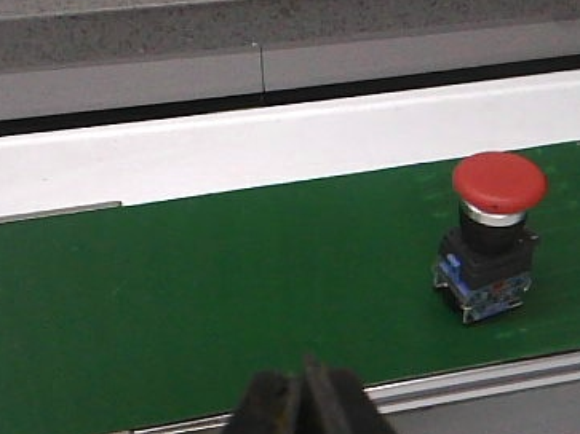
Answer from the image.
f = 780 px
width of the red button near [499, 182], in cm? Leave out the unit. 3.9
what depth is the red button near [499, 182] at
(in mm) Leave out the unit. 336
